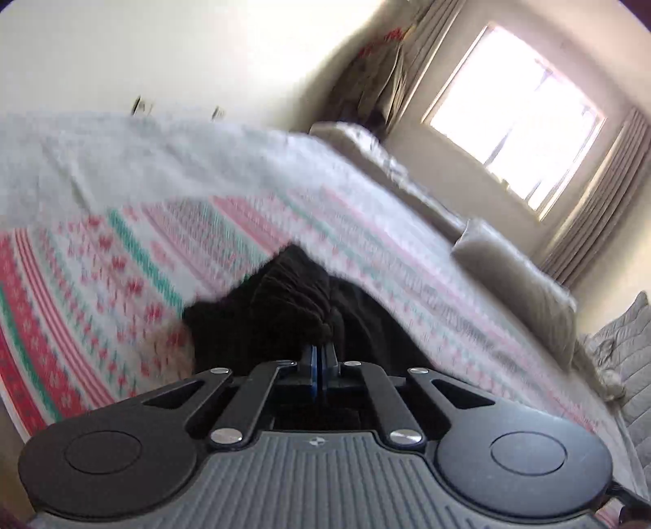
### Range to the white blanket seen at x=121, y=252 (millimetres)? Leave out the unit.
222

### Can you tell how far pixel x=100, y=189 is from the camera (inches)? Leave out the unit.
9.9

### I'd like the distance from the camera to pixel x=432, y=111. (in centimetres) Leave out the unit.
212.9

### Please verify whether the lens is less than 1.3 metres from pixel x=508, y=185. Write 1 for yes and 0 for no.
0

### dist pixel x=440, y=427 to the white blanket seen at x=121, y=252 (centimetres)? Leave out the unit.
26.1

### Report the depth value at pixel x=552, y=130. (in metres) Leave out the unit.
1.828

